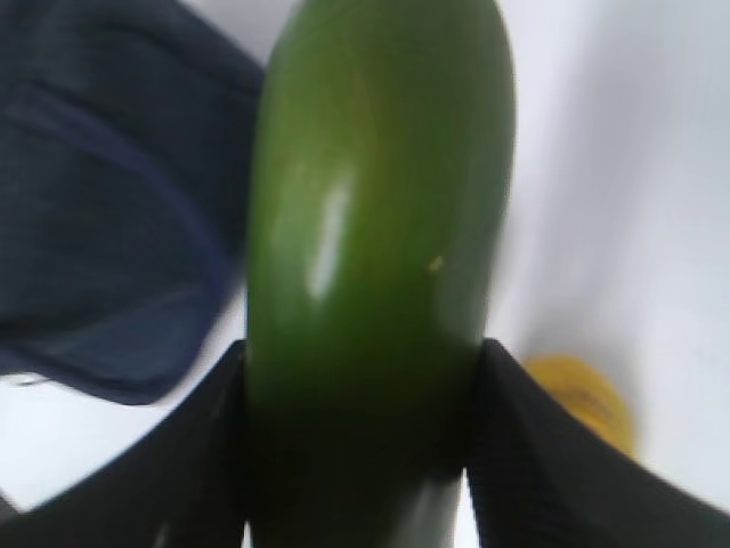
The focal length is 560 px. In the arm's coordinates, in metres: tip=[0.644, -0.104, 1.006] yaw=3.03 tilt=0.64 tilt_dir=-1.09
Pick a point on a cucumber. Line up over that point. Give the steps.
Cucumber: pixel (376, 206)
Spot straight below the gripper: (362, 370)
Gap right in the image: about 0.019 m
Gap up in the image: about 0.028 m
Image right, in the arm's axes = (cos(yaw), sin(yaw)) = (cos(3.03), sin(3.03)) = (-0.994, 0.111)
Image up, in the arm's axes = (-sin(yaw), cos(yaw)) = (-0.111, -0.994)
Move = gap right * image right + gap up * image up = 0.019 * (-0.994, 0.111) + 0.028 * (-0.111, -0.994) = (-0.022, -0.026) m
Target = tip + move = (0.644, -0.104) + (-0.022, -0.026) = (0.622, -0.130) m
Length of the move = sqrt((-0.022)^2 + (-0.026)^2) = 0.034 m
Lined up to begin with (within 0.02 m)? 0.034 >= 0.02, so no
